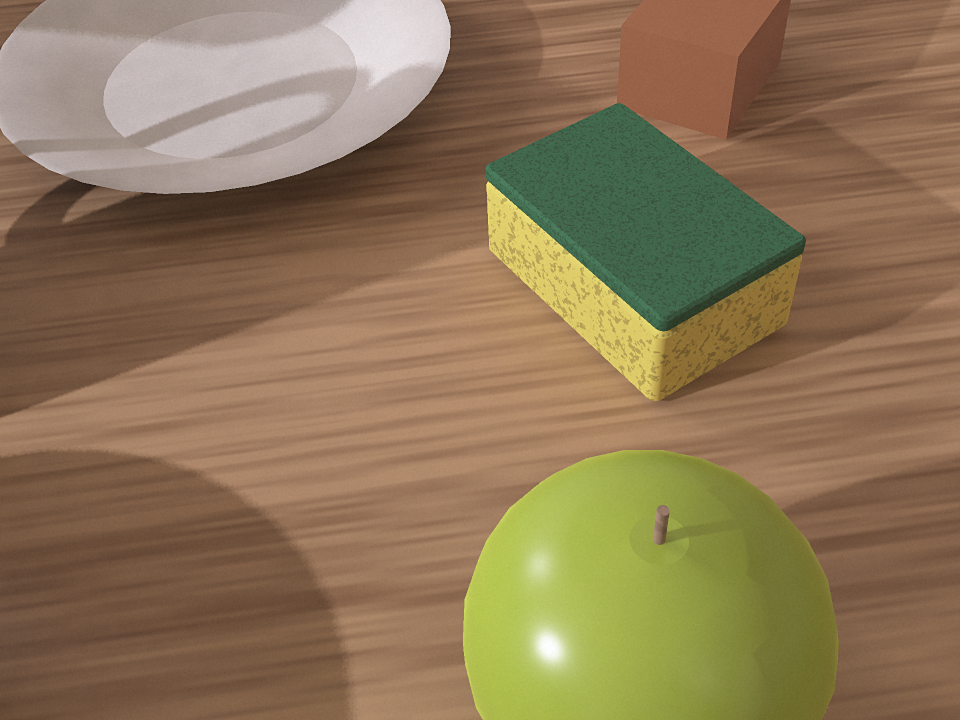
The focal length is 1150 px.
Query: Estimate the distance that separates the surface at <69, 82> and the plate located at <212, 86>.
[1] 5.7 cm
[2] 10.7 cm
Result: 1
Query: Along the viewing direction, how far away is the block located at <699, 59>?
[1] 41.7 cm
[2] 59.7 cm
Result: 1
Query: Need the farther of the sponge located at <642, 248> and the surface at <743, 185> from the camera.
[1] the surface at <743, 185>
[2] the sponge located at <642, 248>
Result: 1
Query: How far back from the lens is the surface at <797, 119>?
[1] 44.1 cm
[2] 23.1 cm
Result: 1
Query: Tell me how far into the scene the plate located at <212, 86> sits, measured from the camera.
[1] 76.7 cm
[2] 28.2 cm
[3] 126.5 cm
[4] 46.5 cm
Result: 4
